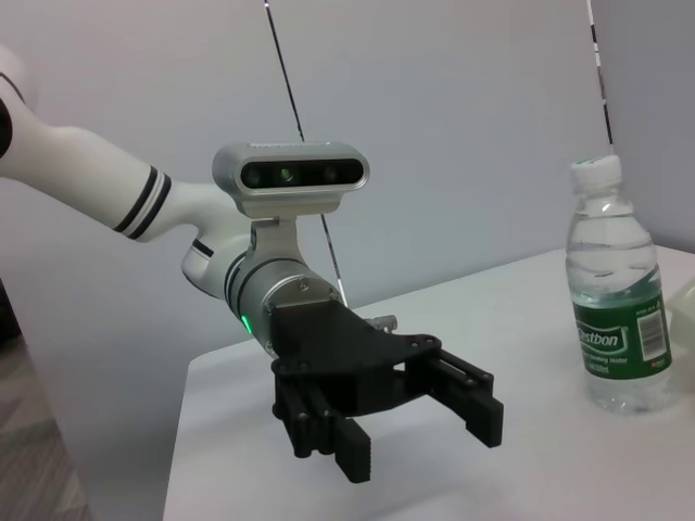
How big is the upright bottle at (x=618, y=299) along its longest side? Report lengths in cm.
around 17.9 centimetres
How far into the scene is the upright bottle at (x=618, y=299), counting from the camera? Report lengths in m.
It's about 0.442 metres away.
